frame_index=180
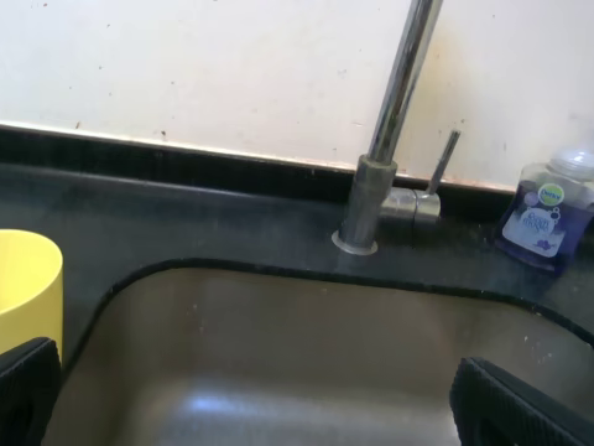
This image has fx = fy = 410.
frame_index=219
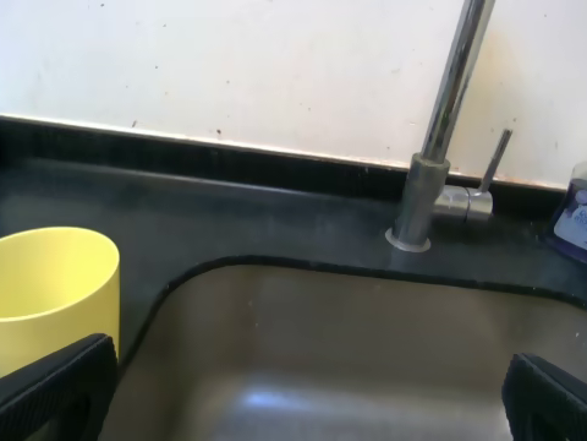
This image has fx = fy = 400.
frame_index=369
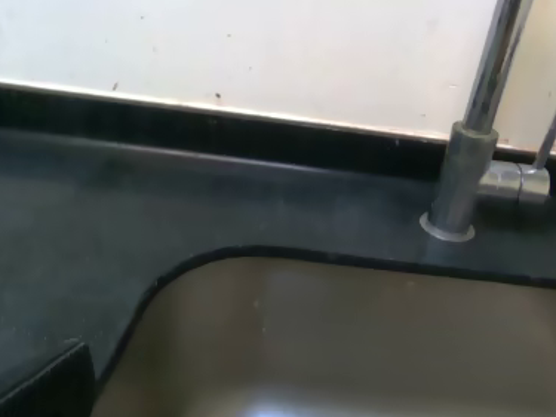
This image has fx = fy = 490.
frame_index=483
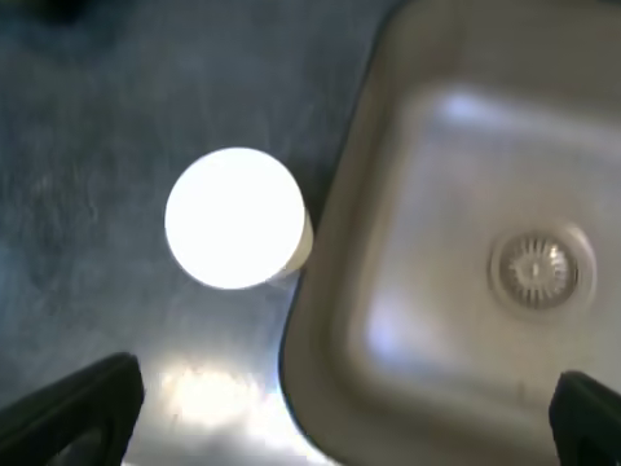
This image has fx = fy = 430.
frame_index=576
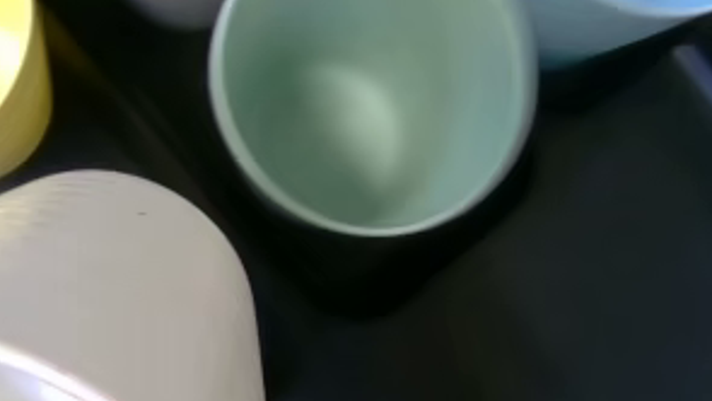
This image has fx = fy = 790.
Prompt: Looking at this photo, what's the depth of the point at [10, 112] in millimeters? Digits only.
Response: 193

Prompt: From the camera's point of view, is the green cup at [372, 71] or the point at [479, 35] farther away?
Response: green cup at [372, 71]

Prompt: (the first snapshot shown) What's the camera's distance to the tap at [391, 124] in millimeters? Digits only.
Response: 361

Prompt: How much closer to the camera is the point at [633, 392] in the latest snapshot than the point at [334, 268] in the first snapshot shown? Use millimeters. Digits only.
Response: 102

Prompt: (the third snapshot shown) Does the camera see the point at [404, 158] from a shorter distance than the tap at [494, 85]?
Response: no

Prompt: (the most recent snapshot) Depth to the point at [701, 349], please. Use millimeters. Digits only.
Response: 287

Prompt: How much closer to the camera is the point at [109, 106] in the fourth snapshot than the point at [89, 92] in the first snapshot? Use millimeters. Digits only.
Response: 71

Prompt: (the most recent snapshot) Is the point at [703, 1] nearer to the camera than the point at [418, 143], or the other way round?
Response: point at [703, 1]

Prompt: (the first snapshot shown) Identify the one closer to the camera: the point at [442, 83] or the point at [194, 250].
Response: point at [194, 250]

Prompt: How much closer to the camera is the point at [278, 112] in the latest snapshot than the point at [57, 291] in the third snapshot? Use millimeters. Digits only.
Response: 55

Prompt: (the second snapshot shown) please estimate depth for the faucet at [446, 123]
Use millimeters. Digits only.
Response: 345

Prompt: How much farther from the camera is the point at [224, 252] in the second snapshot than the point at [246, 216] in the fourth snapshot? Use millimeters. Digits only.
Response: 145

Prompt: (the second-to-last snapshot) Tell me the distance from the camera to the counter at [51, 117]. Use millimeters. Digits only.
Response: 357

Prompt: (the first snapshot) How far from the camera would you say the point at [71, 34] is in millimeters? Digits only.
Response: 391

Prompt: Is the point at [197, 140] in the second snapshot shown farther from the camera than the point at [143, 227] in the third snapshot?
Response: yes

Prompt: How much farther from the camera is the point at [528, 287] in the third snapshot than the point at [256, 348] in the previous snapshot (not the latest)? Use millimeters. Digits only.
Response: 61

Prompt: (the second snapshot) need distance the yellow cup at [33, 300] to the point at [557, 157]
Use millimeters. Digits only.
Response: 528

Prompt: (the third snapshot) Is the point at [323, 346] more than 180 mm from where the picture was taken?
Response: yes

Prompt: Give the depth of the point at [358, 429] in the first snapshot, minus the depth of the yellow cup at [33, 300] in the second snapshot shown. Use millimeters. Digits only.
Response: 185

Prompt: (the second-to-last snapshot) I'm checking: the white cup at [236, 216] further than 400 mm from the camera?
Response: no

